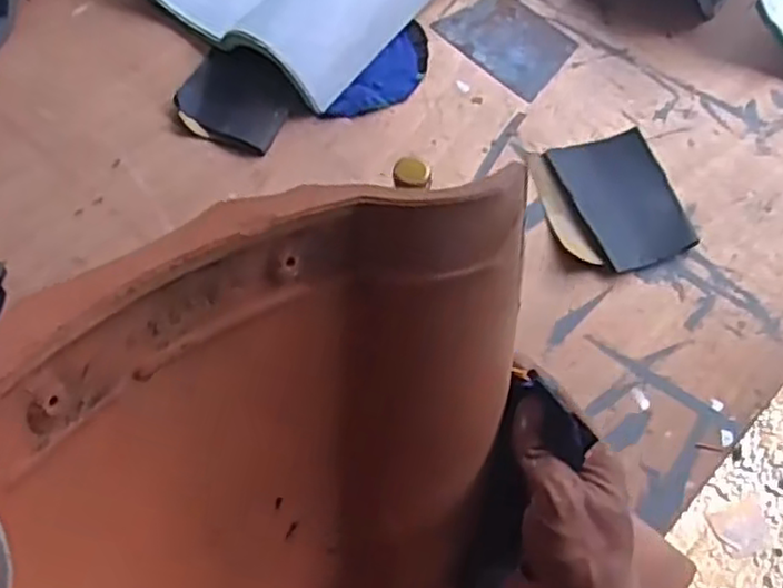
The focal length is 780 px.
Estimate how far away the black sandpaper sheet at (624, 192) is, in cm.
76.0
